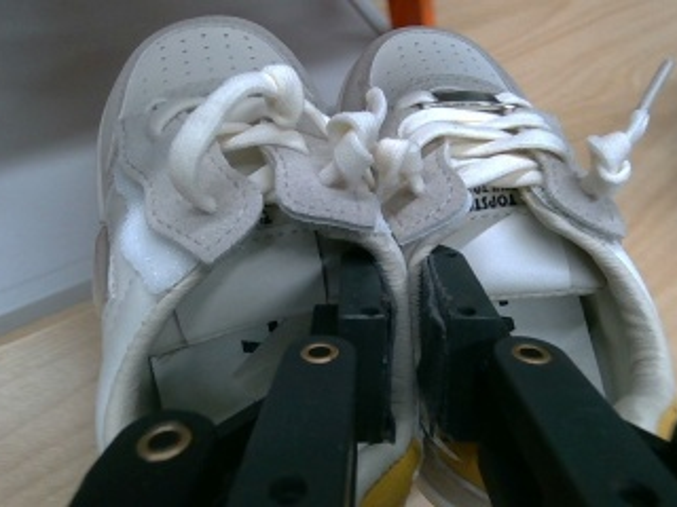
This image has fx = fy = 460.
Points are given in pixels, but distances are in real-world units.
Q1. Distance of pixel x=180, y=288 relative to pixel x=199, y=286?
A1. Best guess: 0.9 cm.

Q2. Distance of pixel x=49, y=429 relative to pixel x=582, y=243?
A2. Best guess: 17.5 cm.

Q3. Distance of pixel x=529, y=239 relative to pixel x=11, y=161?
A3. Best guess: 20.6 cm.

